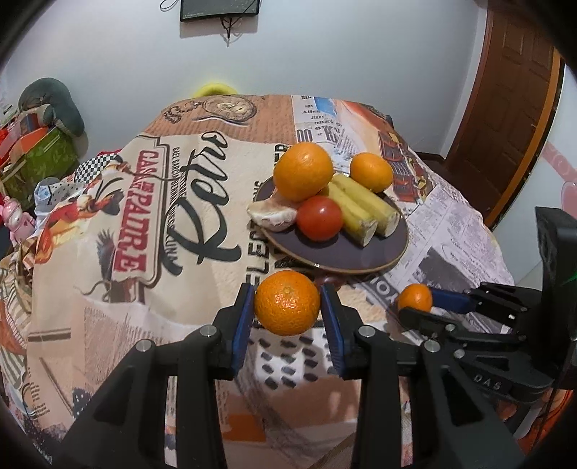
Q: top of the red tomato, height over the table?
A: 1.7 inches
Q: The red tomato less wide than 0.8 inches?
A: no
